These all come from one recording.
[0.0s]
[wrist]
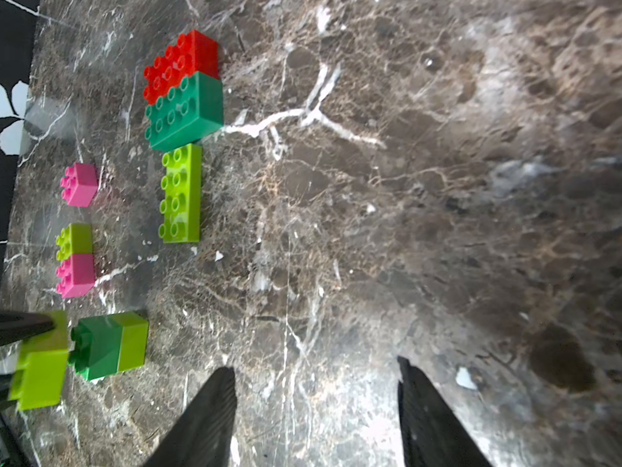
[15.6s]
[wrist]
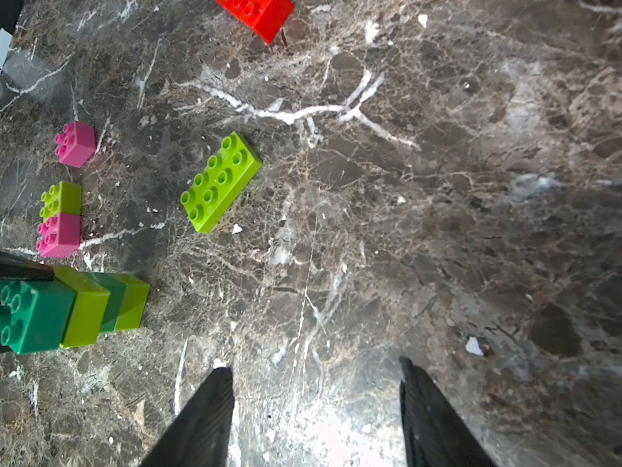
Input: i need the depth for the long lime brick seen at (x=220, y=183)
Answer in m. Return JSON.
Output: {"answer_m": 0.222}
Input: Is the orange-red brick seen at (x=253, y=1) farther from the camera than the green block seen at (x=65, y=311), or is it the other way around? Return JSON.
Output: {"answer": "orange-red brick"}
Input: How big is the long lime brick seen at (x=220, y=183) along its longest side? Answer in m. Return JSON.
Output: {"answer_m": 0.063}
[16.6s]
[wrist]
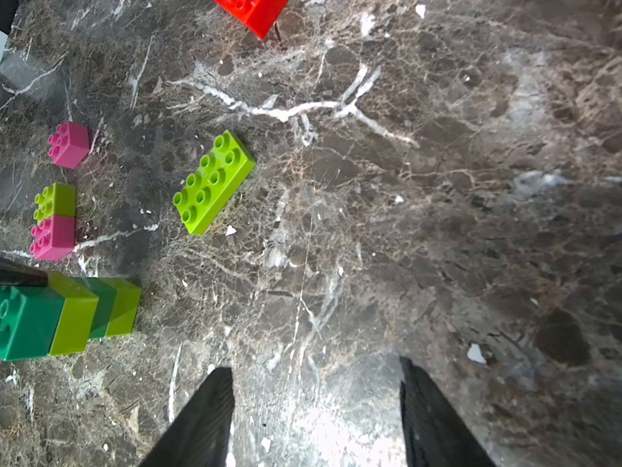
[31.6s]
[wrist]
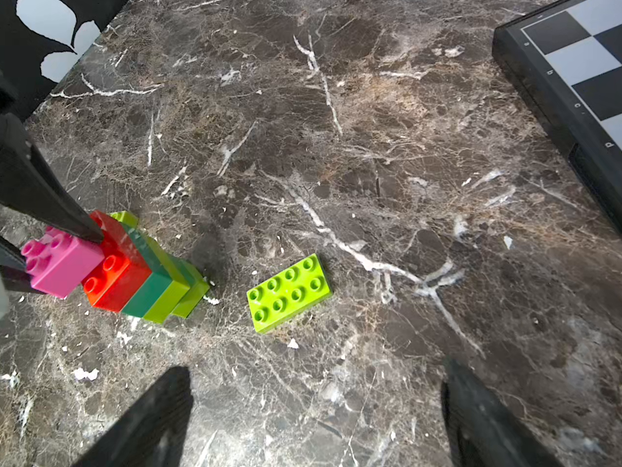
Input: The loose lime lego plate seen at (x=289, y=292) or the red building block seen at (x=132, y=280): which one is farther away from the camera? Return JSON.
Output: {"answer": "loose lime lego plate"}
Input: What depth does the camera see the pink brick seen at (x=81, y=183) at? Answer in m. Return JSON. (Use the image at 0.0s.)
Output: {"answer_m": 0.342}
